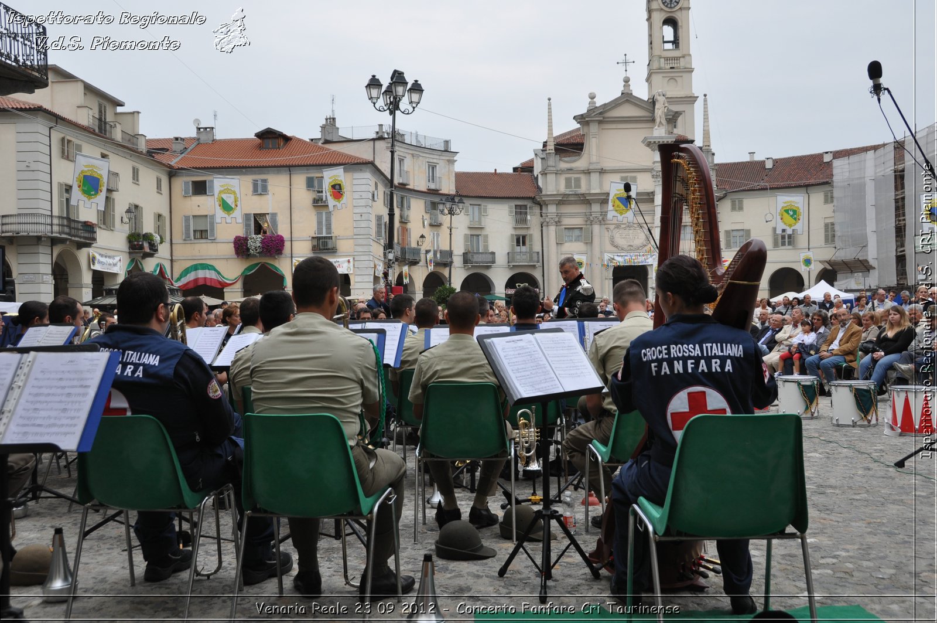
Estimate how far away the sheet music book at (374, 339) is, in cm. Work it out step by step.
Opposite edges: (349, 329), (382, 362)
True span ≈ 37.6 cm
Span in the image = √((382 − 349)² + (362 − 329)²) = 47 px
Focal length ≈ 780 px
Depth = focal length × true span ÷ span in the image = 780 × 37.6 ÷ 47 = 624.0 cm
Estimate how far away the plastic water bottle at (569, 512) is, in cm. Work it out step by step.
Opposite edges: (569, 491), (572, 533)
True span ≈ 32.3 cm
Span in the image = √((572 − 569)² + (533 − 491)²) = 42 px
Depth = focal length × true span ÷ span in the image = 780 × 32.3 ÷ 42 = 599.9 cm
